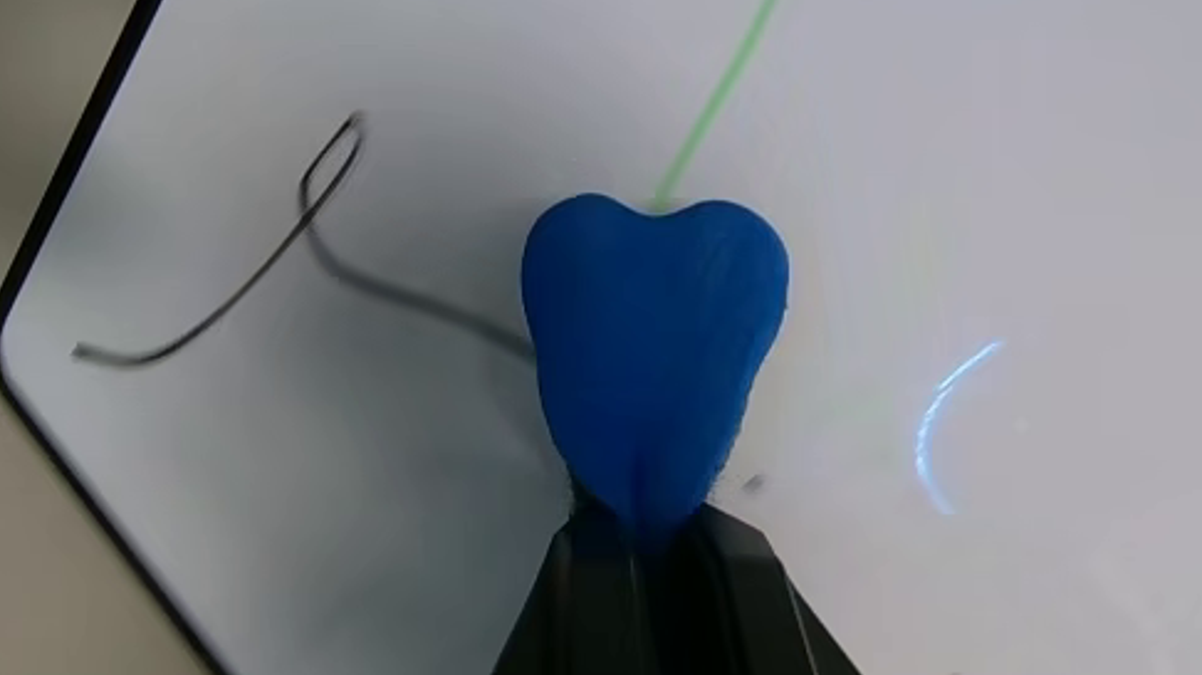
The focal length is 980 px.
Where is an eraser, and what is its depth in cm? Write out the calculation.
Pixel: (656, 362)
Edges: (640, 539), (658, 216)
Span in pixels = √((658 − 640)² + (539 − 216)²) = 324 px
True span ≈ 4.0 cm
Depth = focal length × true span ÷ span in pixels = 980 × 4.0 ÷ 324 = 12.1 cm
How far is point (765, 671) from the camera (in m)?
0.092
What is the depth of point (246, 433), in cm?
19.1
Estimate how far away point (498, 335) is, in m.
0.163
